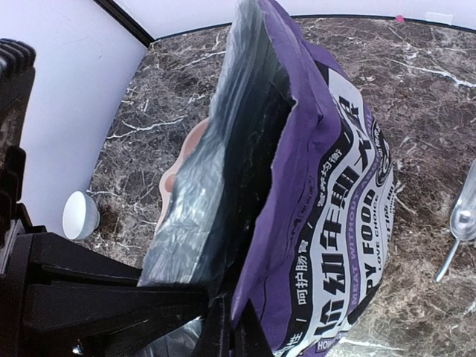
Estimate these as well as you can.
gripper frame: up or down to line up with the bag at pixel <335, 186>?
up
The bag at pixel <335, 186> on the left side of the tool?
no
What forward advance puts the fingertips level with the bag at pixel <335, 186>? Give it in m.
approx. 0.062m
